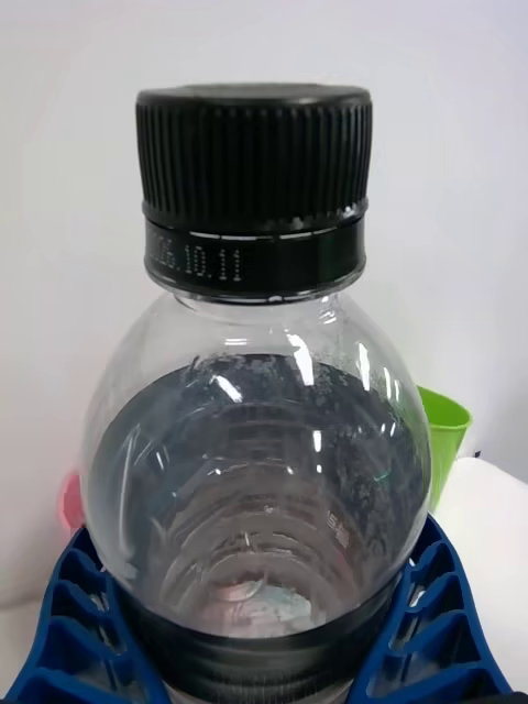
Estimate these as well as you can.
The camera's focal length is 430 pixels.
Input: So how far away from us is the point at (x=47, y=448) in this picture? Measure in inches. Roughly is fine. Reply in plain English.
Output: I'd say 17 in.
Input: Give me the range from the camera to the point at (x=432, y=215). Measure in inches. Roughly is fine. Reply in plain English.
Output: The depth is 25 in.
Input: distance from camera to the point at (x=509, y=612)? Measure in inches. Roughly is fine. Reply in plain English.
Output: It's 22 in away.
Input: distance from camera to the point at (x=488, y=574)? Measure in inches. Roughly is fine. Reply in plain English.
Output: The depth is 25 in.
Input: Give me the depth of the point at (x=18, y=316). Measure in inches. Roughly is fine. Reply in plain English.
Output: The camera is 15 in from the point at (x=18, y=316).
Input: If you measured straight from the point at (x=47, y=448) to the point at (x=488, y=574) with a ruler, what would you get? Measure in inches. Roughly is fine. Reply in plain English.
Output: 25 in or so.
